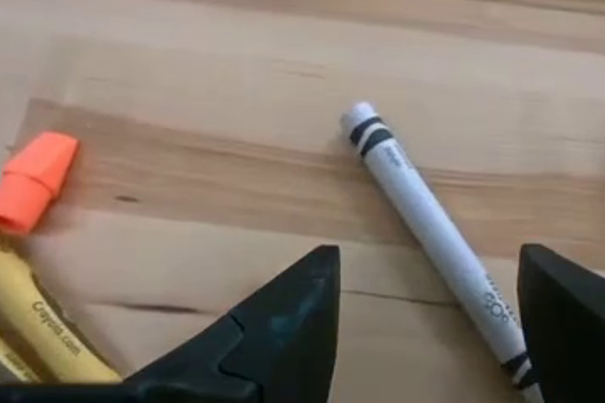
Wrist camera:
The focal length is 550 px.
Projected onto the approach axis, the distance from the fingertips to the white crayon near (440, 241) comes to 0.012 m.
